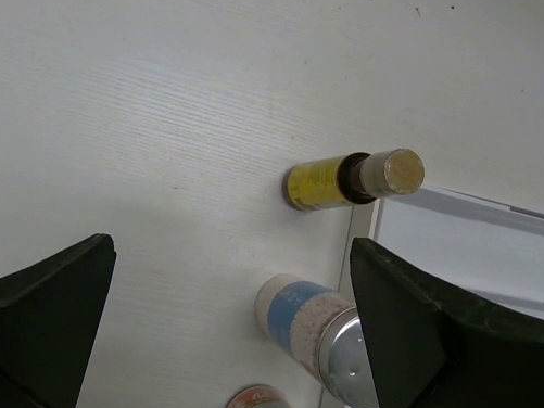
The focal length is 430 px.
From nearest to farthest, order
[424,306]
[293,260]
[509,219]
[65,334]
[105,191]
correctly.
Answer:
1. [424,306]
2. [65,334]
3. [105,191]
4. [293,260]
5. [509,219]

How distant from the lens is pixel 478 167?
18.12 inches

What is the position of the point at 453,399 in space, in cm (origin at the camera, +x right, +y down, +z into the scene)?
(3.2, 3.5, 7.7)

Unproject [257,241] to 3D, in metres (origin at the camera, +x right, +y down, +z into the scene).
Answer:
(-0.013, 0.033, 0.382)

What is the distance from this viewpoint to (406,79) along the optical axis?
1.430ft

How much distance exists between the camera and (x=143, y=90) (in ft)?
1.16

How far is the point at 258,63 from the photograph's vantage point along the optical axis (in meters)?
0.39

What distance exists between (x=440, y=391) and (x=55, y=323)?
8.9cm

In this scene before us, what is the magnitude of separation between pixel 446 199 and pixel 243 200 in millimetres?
189

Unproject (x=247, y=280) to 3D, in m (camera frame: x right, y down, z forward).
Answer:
(-0.022, 0.067, 0.377)

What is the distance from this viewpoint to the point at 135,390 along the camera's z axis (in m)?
0.34

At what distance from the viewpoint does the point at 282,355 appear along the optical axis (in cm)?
38.6

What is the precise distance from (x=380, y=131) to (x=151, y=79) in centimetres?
22.3

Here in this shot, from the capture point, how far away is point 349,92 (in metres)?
0.41

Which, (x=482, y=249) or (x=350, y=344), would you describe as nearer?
(x=350, y=344)

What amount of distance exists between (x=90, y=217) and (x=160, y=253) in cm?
6.4

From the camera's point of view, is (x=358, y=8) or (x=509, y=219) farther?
(x=509, y=219)

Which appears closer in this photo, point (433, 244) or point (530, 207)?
point (433, 244)

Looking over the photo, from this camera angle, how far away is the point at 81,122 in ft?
1.11

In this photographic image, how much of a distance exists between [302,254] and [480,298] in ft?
1.00

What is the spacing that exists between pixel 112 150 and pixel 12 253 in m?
0.11

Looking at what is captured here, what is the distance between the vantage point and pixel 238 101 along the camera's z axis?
379mm

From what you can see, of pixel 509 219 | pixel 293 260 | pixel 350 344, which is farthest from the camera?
pixel 509 219
